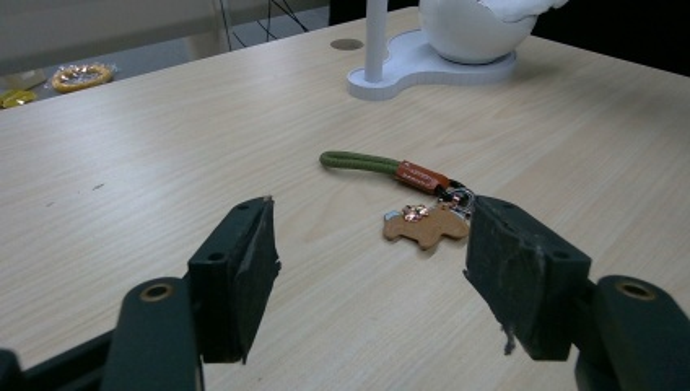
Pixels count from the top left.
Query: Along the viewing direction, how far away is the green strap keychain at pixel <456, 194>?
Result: 10.1 inches
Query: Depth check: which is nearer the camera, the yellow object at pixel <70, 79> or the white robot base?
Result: the white robot base
